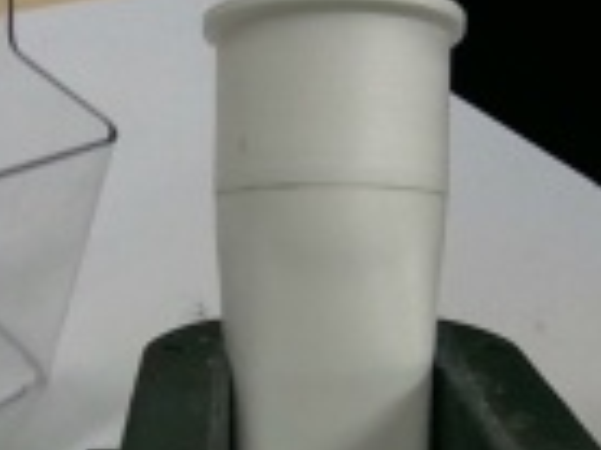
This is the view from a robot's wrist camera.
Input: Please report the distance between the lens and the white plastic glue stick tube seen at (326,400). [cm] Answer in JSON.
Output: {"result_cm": 8.1}
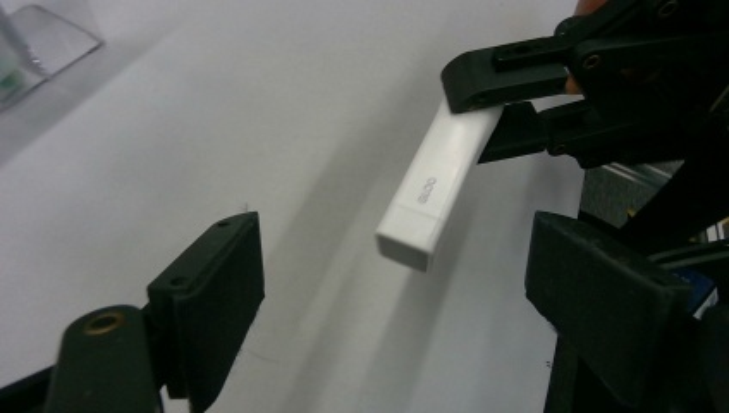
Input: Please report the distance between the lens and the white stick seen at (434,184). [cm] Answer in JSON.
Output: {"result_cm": 12.3}
